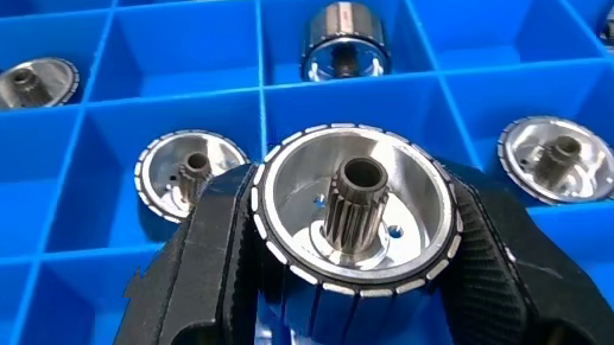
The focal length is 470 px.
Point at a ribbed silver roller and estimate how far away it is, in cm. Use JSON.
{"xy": [355, 228], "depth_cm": 7.3}
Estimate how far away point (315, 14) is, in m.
0.172
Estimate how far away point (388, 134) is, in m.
0.088
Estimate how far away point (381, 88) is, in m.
0.142
